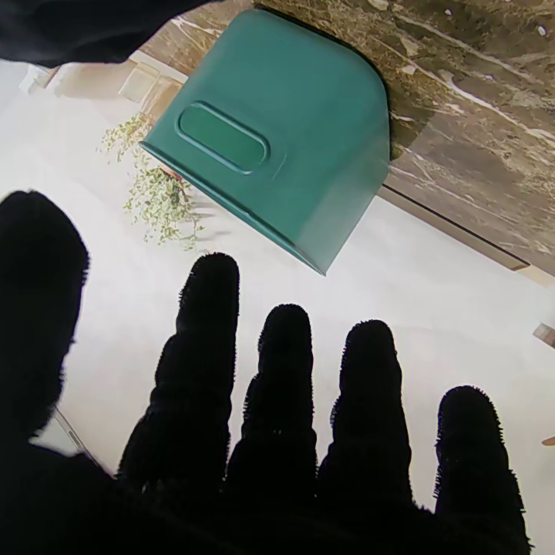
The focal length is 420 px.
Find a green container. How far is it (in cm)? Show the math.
Position in the image: (278, 146)
Opposite edges: (230, 212), (347, 45)
Size in the image = √((347 - 230)² + (212 - 45)²) = 204 px
Actual size ≈ 14.9 cm
Depth = focal length · actual size / size in the image = 420 · 14.9 / 204 = 30.7 cm
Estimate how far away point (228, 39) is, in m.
0.337
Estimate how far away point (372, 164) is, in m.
0.392
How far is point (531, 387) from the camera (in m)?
0.526
